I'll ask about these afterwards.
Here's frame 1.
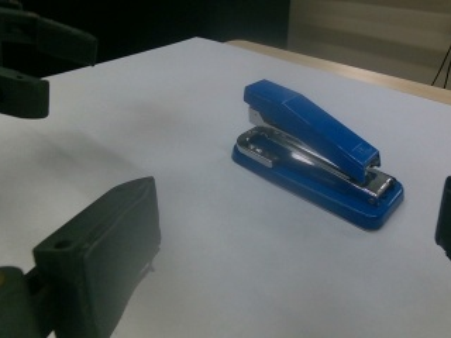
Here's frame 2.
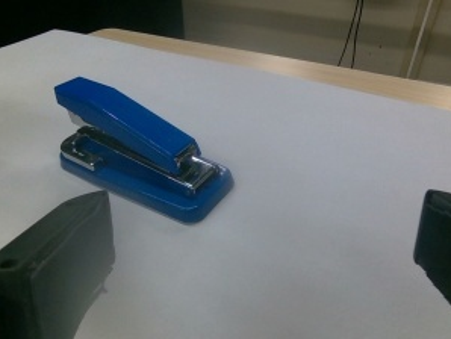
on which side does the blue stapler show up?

Left

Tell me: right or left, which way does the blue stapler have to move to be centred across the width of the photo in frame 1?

Left

